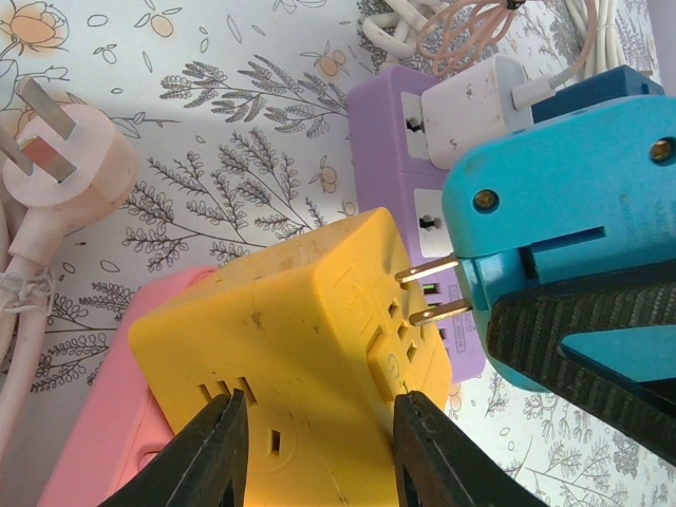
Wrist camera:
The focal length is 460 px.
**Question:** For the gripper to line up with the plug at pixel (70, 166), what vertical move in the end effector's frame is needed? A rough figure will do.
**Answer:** 4 centimeters up

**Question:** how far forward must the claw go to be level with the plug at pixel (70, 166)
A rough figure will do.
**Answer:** 6 centimeters

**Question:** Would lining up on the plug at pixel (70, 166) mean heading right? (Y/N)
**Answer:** N

